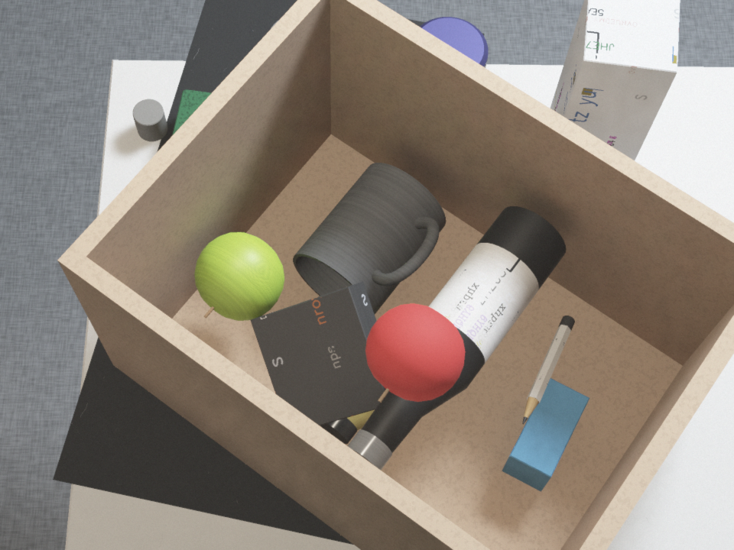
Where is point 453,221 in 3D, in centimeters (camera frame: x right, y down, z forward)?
(7.6, -4.8, 106.5)

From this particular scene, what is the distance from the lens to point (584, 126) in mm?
1000

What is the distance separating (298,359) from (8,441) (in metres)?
0.985

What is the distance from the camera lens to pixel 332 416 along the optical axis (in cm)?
91.9

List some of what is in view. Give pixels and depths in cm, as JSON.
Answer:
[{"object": "box", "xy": [619, 69], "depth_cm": 91.9}, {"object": "bottle", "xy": [475, 315], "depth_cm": 88.7}]

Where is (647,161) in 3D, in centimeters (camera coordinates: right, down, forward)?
(25.7, -10.4, 109.7)

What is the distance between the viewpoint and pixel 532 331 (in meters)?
1.026

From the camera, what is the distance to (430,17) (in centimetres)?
207.7

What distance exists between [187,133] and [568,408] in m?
0.366

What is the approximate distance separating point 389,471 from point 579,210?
10.27 inches

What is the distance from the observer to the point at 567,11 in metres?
2.089

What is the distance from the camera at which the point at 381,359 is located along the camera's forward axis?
797mm

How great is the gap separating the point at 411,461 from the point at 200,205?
269 mm

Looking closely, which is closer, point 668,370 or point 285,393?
point 285,393

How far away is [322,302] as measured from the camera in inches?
35.80

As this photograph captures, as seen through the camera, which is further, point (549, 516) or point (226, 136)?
point (549, 516)

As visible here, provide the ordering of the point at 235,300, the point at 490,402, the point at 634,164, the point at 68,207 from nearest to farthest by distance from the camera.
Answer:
the point at 634,164 → the point at 235,300 → the point at 490,402 → the point at 68,207

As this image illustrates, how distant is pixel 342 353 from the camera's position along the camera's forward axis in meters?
0.908
